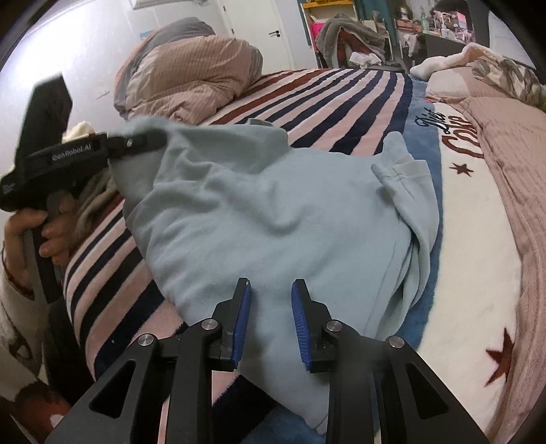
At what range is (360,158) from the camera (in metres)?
0.225

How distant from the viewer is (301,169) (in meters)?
0.209

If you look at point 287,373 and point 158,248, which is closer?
point 287,373

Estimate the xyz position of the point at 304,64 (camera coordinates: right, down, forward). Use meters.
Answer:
(0.506, -2.353, 2.222)

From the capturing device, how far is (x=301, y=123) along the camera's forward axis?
37.8cm

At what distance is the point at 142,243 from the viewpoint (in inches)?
6.42

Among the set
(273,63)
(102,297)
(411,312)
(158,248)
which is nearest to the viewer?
(411,312)

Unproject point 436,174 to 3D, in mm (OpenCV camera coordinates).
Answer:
(214, -72, 195)

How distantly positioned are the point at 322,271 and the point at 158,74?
0.759 metres

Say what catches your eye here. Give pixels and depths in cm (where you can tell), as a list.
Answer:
- heaped beige duvet (190, 71): 50.6 cm
- pink knit blanket (505, 143)
- light blue sweatshirt (273, 211): 15.8 cm
- folded sleeve (406, 170): 14.9 cm

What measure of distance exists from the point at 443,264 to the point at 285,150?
8.07 inches

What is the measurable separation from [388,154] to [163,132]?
0.730ft

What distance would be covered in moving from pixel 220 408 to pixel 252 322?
71 mm

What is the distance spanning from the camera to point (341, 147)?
0.278 metres

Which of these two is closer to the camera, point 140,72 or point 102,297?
point 102,297

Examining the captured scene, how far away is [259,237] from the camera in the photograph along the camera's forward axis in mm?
148

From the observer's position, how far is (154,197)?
0.524ft

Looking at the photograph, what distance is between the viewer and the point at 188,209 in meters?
0.164
